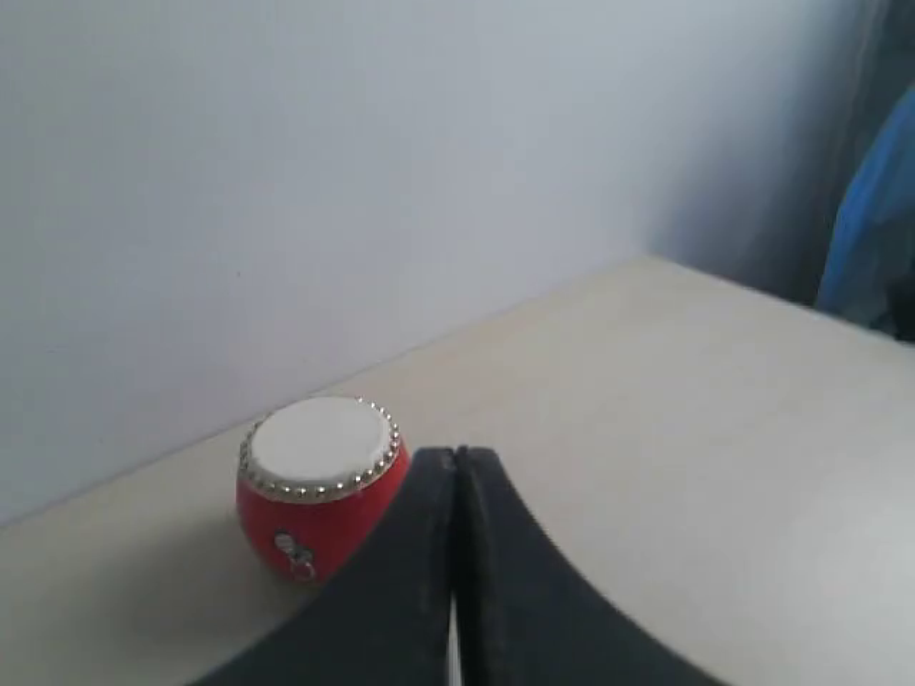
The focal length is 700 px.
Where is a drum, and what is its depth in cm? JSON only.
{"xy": [319, 483], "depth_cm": 50.1}
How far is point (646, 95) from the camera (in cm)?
95.2
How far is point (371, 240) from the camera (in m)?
0.756
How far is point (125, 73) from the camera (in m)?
0.544
